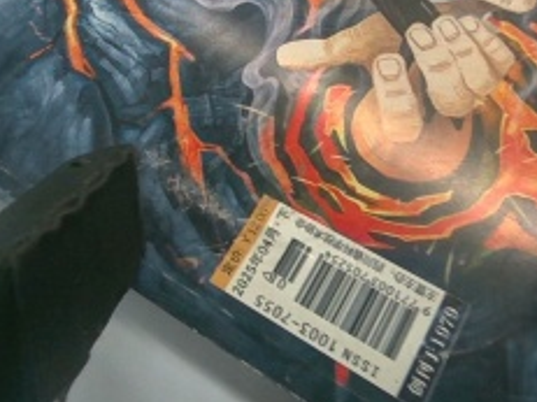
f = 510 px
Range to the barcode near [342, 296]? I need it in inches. The camera is 3.4 in from the barcode near [342, 296].
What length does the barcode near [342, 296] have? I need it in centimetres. I make the barcode near [342, 296] about 1.8 cm.
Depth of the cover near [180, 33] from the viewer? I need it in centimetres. 10.8 cm or so.
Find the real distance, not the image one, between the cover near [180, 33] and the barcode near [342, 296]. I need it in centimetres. Estimated: 6.4 cm.
